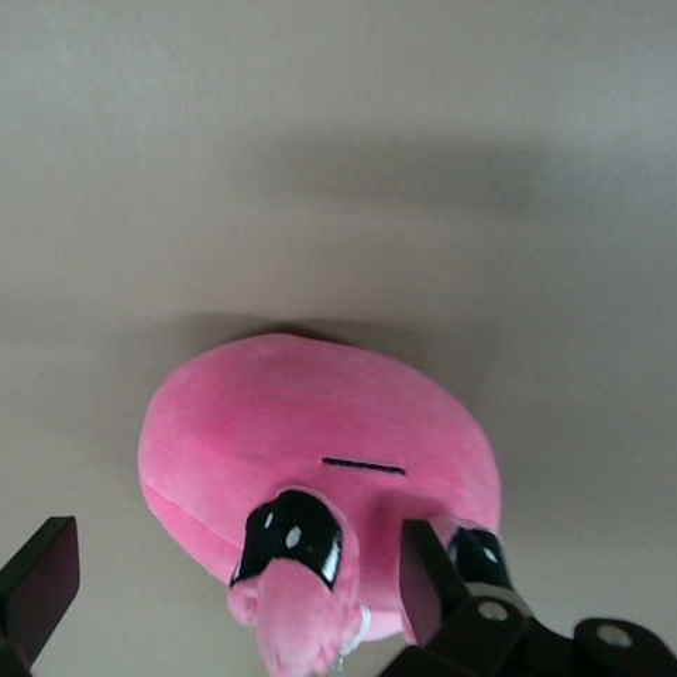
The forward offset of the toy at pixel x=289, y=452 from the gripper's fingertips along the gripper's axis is 5.5 cm.
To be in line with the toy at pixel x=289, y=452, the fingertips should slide 1.7 cm to the right.
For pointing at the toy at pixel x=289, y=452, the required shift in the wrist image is up.
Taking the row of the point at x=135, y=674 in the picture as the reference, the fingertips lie above it.
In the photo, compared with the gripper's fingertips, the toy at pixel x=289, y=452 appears higher.
